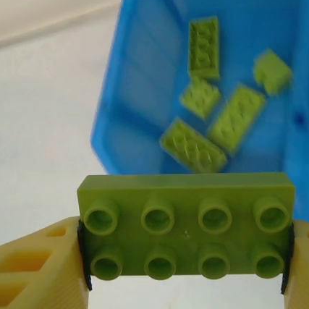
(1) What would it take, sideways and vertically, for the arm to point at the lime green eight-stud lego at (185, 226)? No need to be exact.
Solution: 0 millimeters left and 12 millimeters up.
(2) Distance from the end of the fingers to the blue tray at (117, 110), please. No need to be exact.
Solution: 153 millimeters.
